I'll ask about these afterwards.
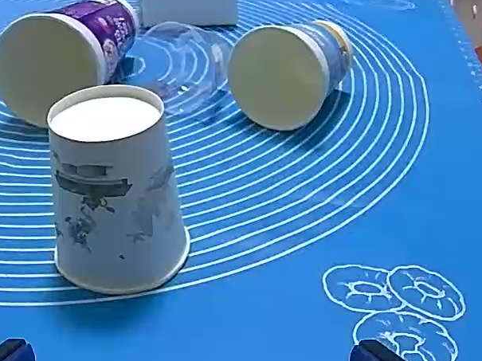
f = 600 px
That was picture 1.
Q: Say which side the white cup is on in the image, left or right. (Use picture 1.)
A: Left.
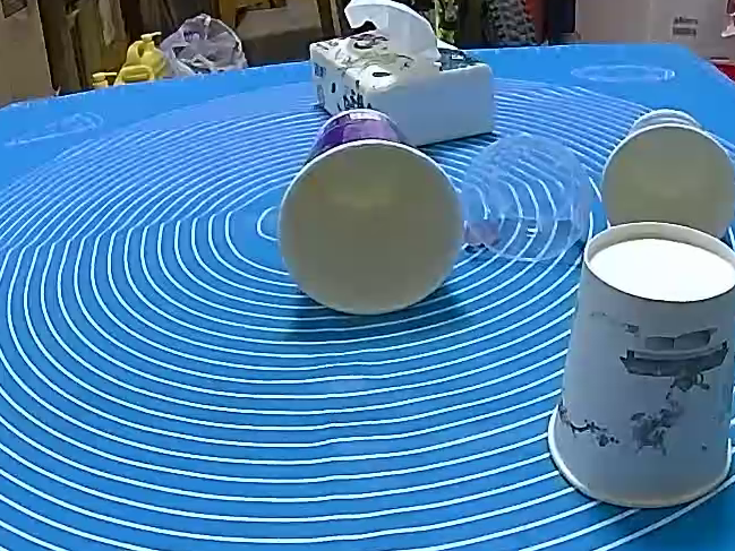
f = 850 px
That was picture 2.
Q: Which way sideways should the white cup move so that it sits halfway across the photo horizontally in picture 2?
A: Left.
